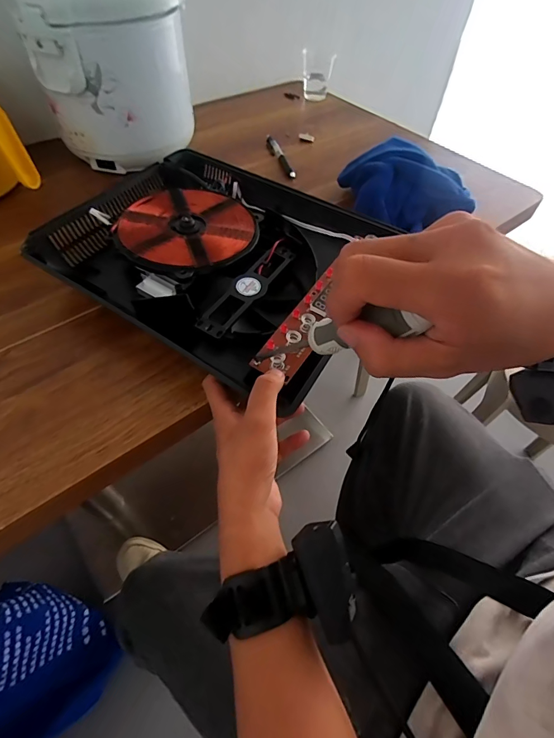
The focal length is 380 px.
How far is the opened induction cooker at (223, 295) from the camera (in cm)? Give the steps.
Opposite edges: (30, 231), (312, 386)
Real size across the view ≈ 36.8 cm
Apparent size = √((312 - 30)² + (386 - 231)²) = 322 px
Depth = focal length × real size / apparent size = 380 × 36.8 / 322 = 43.4 cm
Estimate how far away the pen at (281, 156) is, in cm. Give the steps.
Opposite edges: (266, 136), (294, 179)
Real size across the view ≈ 8.7 cm
Apparent size = √((294 - 266)² + (179 - 136)²) = 51 px
Depth = focal length × real size / apparent size = 380 × 8.7 / 51 = 64.8 cm
